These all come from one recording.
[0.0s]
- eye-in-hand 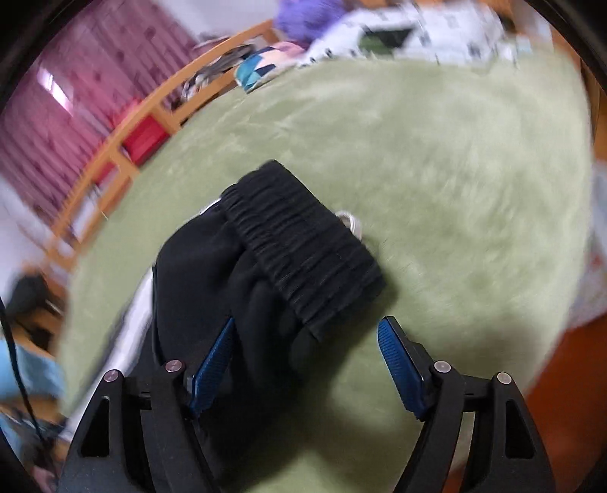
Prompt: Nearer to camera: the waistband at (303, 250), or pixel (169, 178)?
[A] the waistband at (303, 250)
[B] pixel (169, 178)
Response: A

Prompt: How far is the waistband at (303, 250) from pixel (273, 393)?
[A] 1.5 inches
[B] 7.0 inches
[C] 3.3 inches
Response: C

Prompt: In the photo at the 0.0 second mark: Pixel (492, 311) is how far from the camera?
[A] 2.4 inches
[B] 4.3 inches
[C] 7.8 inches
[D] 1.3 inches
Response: B

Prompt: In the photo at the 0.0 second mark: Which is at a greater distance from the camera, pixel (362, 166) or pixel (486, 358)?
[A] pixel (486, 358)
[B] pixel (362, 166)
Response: B

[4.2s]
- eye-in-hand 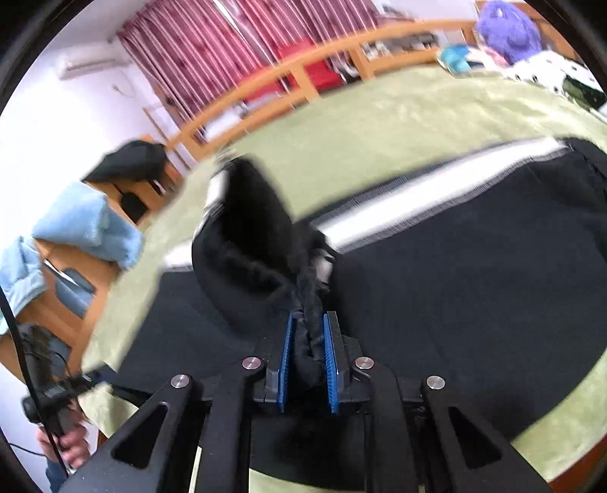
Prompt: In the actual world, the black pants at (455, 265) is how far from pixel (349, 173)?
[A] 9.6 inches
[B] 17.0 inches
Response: A

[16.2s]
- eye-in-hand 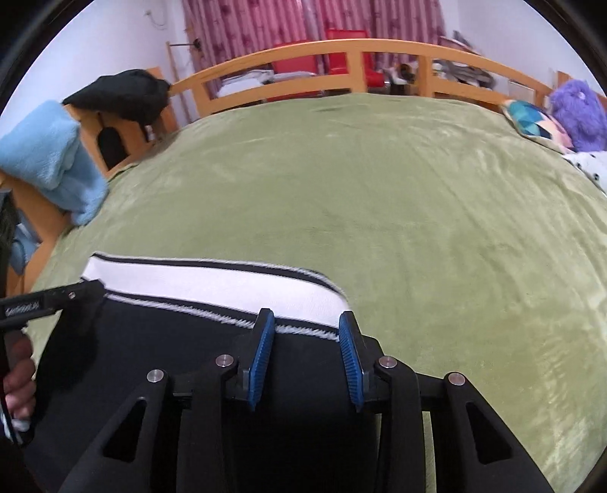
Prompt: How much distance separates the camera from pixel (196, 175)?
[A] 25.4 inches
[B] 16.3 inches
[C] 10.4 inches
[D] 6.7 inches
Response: B

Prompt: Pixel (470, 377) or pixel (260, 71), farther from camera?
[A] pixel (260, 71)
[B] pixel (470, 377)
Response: A

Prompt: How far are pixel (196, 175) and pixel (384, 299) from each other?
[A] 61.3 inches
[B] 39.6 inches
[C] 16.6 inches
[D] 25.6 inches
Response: C

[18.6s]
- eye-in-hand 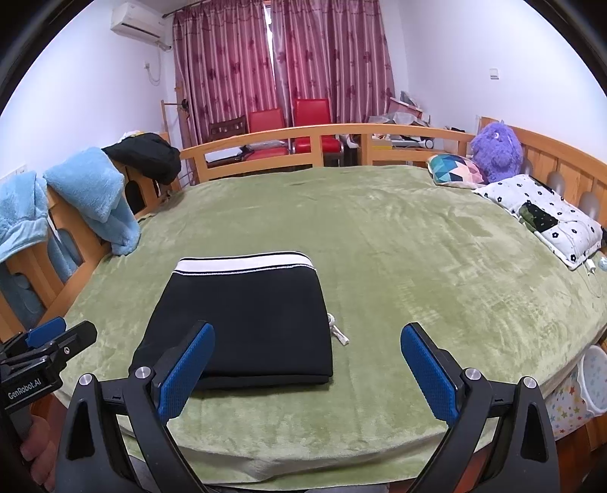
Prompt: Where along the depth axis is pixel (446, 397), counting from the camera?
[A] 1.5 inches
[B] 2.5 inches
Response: B

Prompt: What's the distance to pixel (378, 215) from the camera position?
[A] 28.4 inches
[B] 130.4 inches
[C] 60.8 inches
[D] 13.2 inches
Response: A

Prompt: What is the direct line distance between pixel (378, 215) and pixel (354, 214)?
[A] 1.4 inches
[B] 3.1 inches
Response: B

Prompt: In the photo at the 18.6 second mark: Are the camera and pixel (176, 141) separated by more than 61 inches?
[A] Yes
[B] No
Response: A

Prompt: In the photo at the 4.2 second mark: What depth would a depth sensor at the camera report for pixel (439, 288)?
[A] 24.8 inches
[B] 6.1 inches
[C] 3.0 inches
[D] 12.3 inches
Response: B

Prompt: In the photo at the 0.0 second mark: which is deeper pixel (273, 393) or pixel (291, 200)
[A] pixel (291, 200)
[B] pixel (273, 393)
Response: A

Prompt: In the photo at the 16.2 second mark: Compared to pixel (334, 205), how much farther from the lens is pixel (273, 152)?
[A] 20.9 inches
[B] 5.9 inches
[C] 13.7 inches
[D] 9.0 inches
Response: B

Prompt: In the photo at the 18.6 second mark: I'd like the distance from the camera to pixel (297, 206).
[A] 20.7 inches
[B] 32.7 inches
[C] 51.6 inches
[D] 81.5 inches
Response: B

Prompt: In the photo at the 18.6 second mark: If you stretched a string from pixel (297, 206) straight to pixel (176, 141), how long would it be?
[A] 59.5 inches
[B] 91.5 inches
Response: B

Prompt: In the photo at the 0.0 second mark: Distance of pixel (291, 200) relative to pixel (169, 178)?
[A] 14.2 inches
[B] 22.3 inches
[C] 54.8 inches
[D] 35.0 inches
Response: B

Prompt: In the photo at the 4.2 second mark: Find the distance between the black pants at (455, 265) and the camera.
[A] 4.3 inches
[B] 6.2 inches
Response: B

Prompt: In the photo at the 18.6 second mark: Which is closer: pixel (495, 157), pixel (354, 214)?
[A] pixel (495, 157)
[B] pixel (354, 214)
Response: B

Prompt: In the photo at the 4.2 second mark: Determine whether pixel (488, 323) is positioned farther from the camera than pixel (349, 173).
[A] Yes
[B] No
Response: B

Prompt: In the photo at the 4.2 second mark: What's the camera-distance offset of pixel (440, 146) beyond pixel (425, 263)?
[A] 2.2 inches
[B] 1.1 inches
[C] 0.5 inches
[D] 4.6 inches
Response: D

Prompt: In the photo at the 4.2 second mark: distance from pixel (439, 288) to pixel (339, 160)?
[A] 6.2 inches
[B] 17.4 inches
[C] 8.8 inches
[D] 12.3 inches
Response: D

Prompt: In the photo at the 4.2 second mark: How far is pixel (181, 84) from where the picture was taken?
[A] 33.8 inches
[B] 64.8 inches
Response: B

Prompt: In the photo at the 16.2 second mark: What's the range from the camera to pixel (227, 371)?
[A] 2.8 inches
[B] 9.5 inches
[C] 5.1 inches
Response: A

